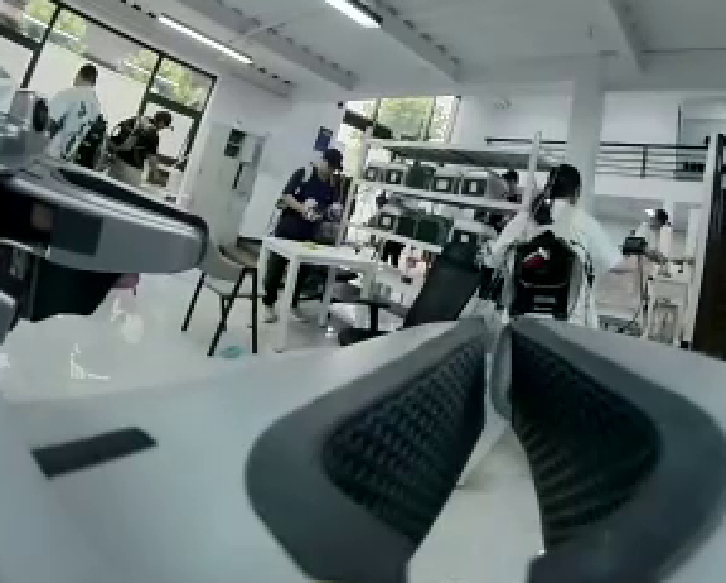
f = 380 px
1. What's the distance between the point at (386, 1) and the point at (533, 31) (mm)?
Approximately 1318 millimeters.
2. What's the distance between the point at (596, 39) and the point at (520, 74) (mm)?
Approximately 880 millimeters.
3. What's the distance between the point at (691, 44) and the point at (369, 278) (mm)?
Approximately 3340 millimeters.
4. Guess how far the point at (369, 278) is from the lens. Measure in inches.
Looks like 138.4 inches.
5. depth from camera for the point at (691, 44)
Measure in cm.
Depth: 166.8 centimeters.
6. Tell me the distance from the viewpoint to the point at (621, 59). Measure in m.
The depth is 2.182 meters.
